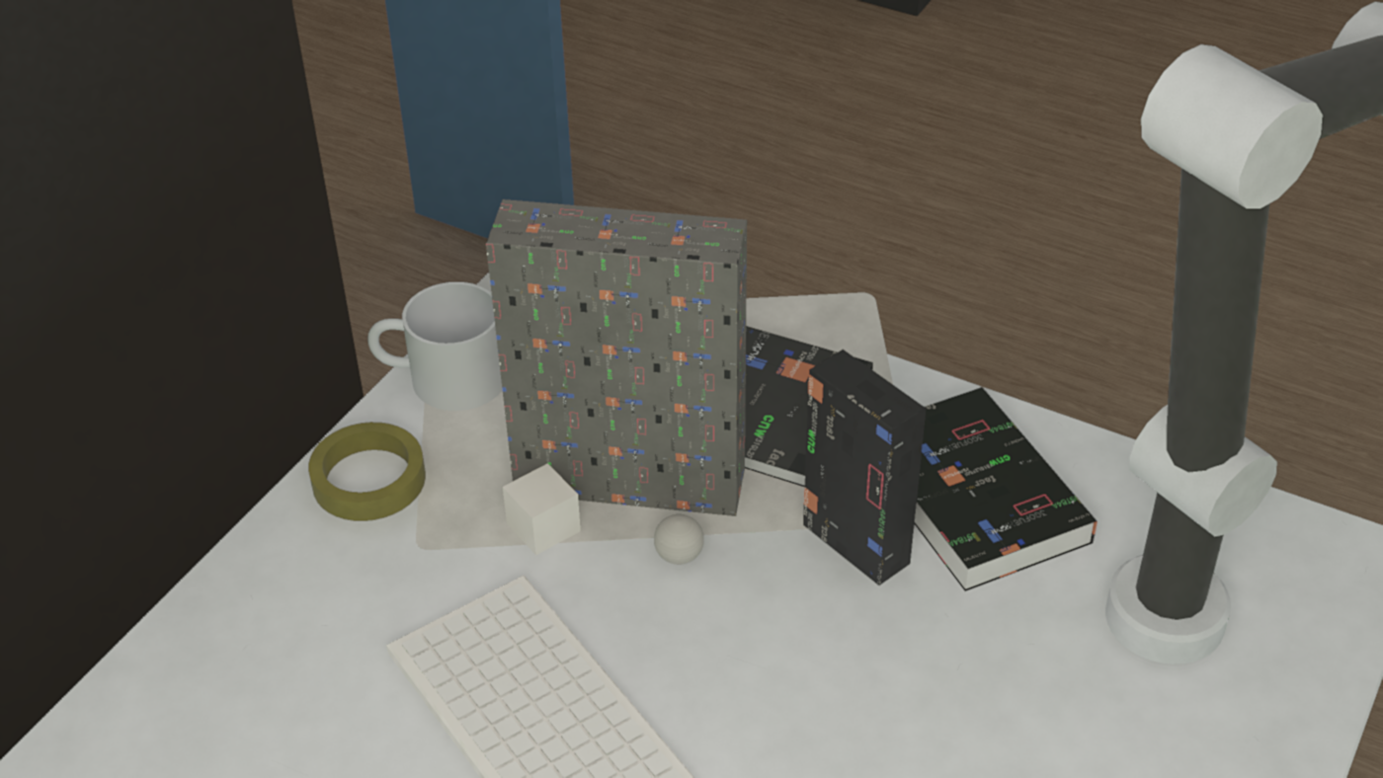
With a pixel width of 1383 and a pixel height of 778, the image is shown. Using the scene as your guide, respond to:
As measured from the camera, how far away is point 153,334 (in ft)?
6.186

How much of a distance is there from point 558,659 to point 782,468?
0.284 meters

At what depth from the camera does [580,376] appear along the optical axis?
153.3 centimetres

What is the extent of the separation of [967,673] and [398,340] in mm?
1699

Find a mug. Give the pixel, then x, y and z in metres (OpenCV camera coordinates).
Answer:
(447, 364), at (-0.221, -0.022, 1.684)

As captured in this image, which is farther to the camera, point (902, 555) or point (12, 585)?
point (12, 585)

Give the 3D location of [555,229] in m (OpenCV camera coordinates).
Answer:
(-0.107, -0.126, 1.463)

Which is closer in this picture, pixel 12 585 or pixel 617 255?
pixel 617 255

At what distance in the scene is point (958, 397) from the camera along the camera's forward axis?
1686 millimetres

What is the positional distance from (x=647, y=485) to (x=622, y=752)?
0.898ft

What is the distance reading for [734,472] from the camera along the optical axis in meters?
1.582

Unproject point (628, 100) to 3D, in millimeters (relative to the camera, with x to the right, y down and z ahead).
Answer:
(-119, -546, 3507)

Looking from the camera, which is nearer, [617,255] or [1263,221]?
[1263,221]

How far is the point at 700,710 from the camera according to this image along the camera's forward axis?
146.7 centimetres

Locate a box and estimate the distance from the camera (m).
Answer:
(861, 465), 1.492 m

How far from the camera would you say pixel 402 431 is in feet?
5.476

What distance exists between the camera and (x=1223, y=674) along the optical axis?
1.486 m

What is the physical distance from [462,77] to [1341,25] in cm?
180.1

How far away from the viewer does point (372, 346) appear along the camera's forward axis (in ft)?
5.660
